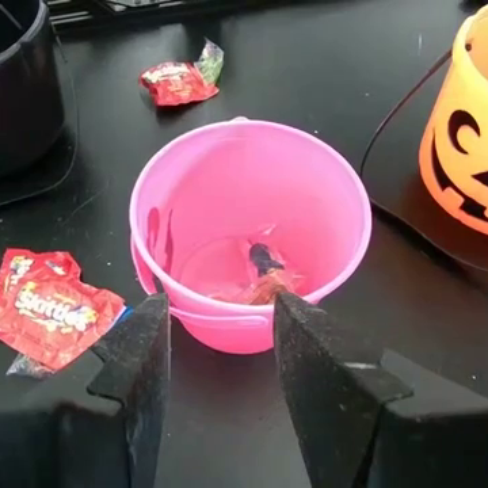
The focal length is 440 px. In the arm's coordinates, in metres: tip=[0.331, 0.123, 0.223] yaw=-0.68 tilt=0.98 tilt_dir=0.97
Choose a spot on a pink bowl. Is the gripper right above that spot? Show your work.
Pink bowl: pixel (248, 224)
Spot straight below the gripper: (234, 464)
Offset right in the picture ≈ 0.024 m
Offset up in the picture ≈ 0.177 m
Picture right, in the arm's axes = (cos(yaw), sin(yaw)) = (cos(-0.68), sin(-0.68)) = (0.778, -0.629)
Picture up, in the arm's axes = (-sin(yaw), cos(yaw)) = (0.629, 0.778)
Move = offset right × picture right + offset up × picture up = 0.024 × (0.778, -0.629) + 0.177 × (0.629, 0.778) = (0.130, 0.123) m
Target = tip + move = (0.331, 0.123) + (0.130, 0.123) = (0.461, 0.246) m
Distance to move = √(0.130² + 0.123²) = 0.179 m
Lined up (within 0.02 m)? 0.179 ≥ 0.02, so no
